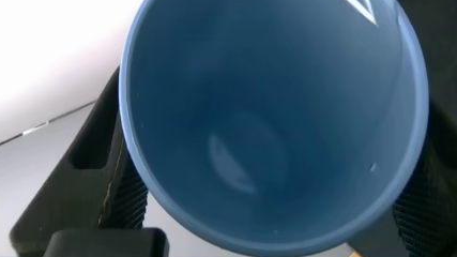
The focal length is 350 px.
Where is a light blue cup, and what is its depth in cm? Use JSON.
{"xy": [273, 91], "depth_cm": 12.2}
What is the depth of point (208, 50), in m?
0.11
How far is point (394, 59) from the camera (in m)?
0.08
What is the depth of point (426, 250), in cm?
8.0
